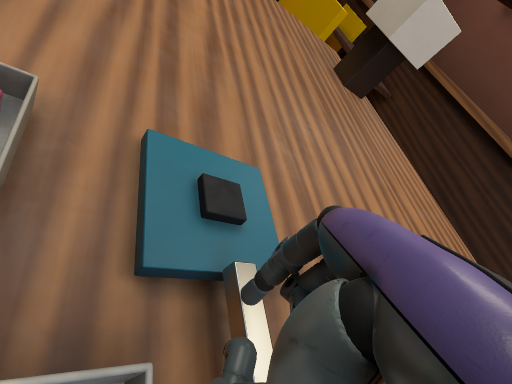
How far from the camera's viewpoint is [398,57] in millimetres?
1017

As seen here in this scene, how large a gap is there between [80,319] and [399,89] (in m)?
2.381

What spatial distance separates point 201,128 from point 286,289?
0.836 ft

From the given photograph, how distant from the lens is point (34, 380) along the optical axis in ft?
0.381

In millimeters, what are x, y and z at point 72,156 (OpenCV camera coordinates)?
(-146, -28, 227)

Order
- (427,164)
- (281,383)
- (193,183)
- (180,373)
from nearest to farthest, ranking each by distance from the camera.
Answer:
(281,383)
(180,373)
(193,183)
(427,164)

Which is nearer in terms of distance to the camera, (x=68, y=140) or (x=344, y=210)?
(x=344, y=210)

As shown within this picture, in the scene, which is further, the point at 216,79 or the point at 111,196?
the point at 216,79

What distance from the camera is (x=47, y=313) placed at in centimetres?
16.2

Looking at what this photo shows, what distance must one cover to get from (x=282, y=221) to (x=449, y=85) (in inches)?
77.19

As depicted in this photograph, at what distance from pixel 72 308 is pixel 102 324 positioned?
0.066 ft

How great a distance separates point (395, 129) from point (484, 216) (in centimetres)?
80.5

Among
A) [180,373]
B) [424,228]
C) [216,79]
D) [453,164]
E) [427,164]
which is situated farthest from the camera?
[427,164]

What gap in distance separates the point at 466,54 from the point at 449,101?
2.007 metres

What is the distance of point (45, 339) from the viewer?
0.156 metres

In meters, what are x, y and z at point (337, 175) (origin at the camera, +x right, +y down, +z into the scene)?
(0.155, -0.031, 0.543)

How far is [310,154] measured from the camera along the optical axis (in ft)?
1.706

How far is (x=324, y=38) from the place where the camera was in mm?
1664

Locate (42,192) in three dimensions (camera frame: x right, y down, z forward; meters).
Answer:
(-0.148, 0.000, 0.198)

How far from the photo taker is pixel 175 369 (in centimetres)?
18.6

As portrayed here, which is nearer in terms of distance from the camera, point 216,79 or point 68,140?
point 68,140

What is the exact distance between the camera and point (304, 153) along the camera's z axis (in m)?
0.506

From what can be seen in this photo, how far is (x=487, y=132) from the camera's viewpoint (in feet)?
5.096
